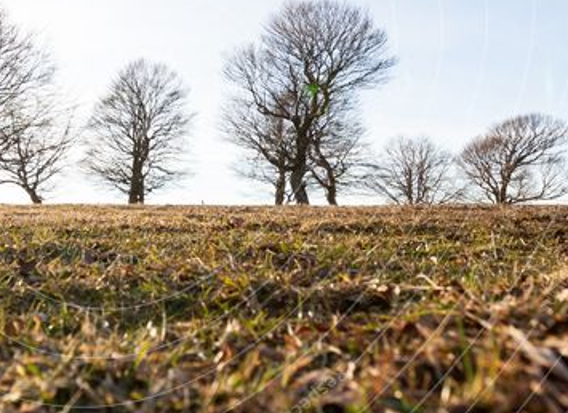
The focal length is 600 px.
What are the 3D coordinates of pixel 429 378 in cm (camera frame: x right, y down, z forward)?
(50, 62, 245)

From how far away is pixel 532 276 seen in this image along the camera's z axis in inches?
179

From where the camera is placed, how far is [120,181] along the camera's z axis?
39937 millimetres

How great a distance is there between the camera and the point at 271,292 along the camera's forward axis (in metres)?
4.30

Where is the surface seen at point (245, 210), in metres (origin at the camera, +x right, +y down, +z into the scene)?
(-0.88, 0.07, 12.90)

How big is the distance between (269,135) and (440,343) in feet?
119

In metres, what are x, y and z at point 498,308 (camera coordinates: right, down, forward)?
(0.90, 0.43, 2.99)

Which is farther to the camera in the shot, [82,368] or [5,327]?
[5,327]

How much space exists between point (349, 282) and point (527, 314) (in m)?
1.71

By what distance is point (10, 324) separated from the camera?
3.51 metres

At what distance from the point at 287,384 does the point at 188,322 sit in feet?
4.23

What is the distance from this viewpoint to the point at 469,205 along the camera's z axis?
12850mm

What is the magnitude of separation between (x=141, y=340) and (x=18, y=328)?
31.3 inches

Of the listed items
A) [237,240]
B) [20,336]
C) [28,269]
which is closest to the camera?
[20,336]

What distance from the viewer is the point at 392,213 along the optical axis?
1061 centimetres

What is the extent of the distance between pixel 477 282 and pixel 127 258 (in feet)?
9.86

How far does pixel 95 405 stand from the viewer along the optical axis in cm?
244

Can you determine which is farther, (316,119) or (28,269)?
(316,119)

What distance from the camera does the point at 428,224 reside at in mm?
8552

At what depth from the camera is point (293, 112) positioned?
3592 centimetres

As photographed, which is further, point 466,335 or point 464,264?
point 464,264

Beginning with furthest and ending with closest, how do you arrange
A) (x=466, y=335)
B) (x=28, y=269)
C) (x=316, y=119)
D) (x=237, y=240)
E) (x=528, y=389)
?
(x=316, y=119), (x=237, y=240), (x=28, y=269), (x=466, y=335), (x=528, y=389)

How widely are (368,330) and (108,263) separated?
9.83ft
